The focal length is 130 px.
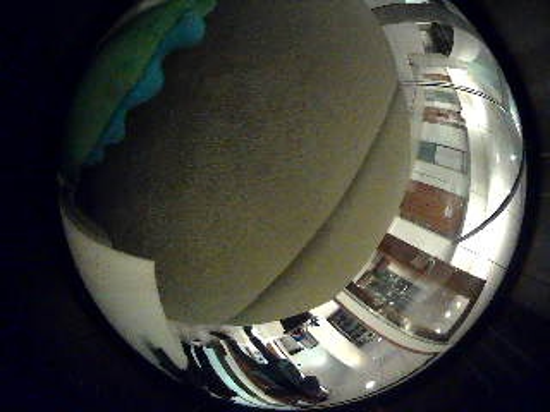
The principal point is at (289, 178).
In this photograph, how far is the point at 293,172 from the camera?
10.7cm

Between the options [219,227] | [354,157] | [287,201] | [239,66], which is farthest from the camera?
[354,157]

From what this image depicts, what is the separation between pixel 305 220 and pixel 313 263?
103 millimetres

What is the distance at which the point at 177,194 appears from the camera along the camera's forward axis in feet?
0.21

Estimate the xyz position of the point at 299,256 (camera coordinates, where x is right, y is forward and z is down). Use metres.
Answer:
(0.011, 0.151, 0.105)

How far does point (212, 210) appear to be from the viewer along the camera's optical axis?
0.08 metres

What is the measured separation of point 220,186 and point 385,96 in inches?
11.03

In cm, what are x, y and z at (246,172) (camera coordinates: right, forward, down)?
(-3.1, 8.6, -0.2)

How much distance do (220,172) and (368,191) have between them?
230mm

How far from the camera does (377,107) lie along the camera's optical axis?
0.531 ft

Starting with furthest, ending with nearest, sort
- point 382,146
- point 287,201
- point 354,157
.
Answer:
point 382,146 > point 354,157 > point 287,201

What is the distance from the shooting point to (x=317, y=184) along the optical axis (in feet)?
0.42

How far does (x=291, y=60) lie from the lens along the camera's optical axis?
7.7 centimetres

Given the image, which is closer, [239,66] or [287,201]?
[239,66]

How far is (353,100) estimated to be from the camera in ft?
0.41

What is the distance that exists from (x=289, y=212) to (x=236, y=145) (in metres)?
0.07

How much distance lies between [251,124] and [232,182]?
0.133 ft

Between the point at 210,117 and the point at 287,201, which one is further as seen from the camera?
the point at 287,201

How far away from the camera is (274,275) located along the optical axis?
0.14 metres

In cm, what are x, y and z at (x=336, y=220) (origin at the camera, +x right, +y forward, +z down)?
(6.3, 17.2, 6.4)

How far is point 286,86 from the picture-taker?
0.08 m

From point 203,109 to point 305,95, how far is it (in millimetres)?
74

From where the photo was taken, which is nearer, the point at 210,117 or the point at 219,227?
the point at 210,117
